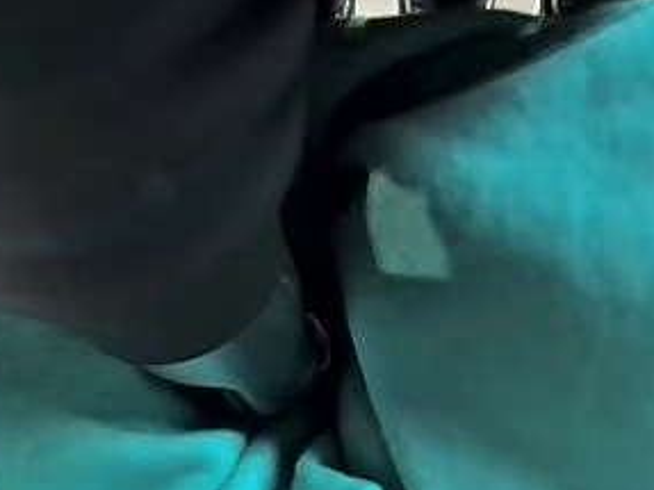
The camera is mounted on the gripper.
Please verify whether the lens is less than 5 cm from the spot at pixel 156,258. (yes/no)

no

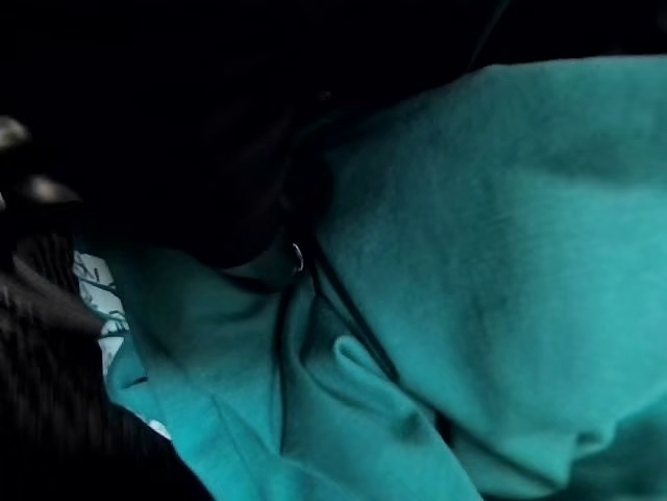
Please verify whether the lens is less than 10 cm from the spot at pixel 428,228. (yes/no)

yes

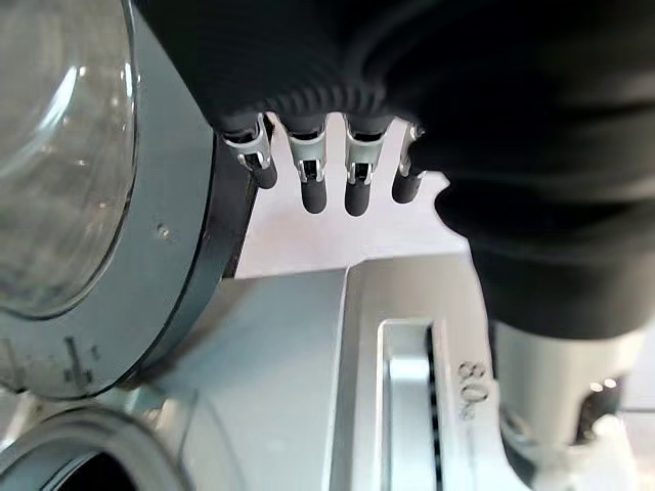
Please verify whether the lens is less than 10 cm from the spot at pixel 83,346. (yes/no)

no

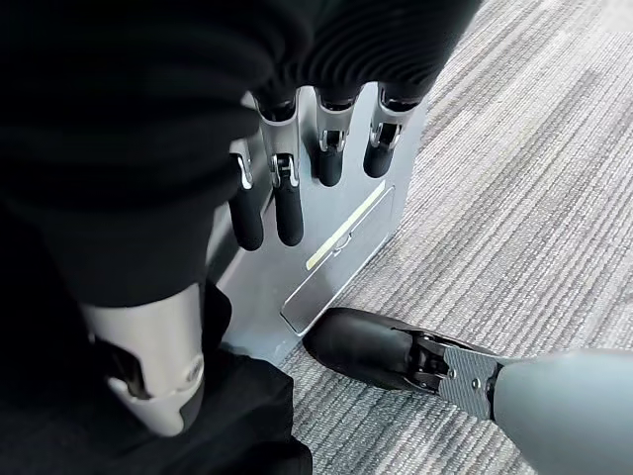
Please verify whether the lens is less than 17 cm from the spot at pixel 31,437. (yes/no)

yes

